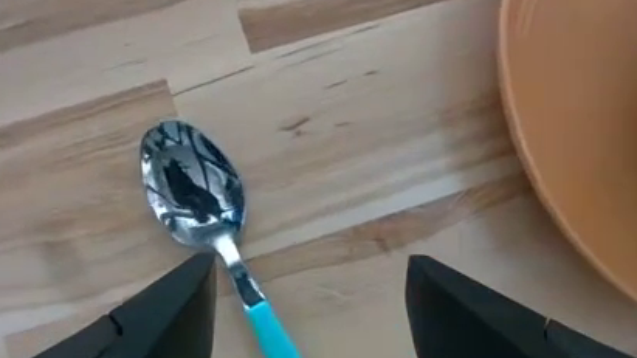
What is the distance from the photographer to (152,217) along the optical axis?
213 millimetres

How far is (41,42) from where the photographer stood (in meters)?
0.211

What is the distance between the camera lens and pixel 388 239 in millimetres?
230

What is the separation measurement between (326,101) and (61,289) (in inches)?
5.59

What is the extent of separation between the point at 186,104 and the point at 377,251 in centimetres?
10.8

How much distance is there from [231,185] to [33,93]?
0.097m

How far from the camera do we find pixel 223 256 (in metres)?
0.213

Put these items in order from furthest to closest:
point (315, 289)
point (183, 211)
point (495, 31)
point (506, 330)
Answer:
point (495, 31), point (315, 289), point (183, 211), point (506, 330)

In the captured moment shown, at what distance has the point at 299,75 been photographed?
229 mm

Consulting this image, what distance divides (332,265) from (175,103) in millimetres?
100

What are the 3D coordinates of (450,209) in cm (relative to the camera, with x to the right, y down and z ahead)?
(6.0, 1.4, 23.6)

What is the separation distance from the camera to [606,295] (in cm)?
24.5

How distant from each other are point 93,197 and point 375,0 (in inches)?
6.14

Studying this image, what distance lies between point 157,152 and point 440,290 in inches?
5.69

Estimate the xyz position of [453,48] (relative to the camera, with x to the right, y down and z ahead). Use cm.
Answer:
(6.3, -6.1, 24.3)

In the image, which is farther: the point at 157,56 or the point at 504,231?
the point at 504,231

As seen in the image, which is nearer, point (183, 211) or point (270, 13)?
point (183, 211)

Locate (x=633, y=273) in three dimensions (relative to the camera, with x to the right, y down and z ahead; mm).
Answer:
(130, 40, 218)

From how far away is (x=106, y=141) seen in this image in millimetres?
212

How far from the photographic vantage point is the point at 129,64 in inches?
8.53

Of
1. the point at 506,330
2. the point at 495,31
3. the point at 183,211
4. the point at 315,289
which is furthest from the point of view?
the point at 495,31

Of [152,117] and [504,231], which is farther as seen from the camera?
[504,231]

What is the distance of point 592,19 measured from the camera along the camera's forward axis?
0.244 meters
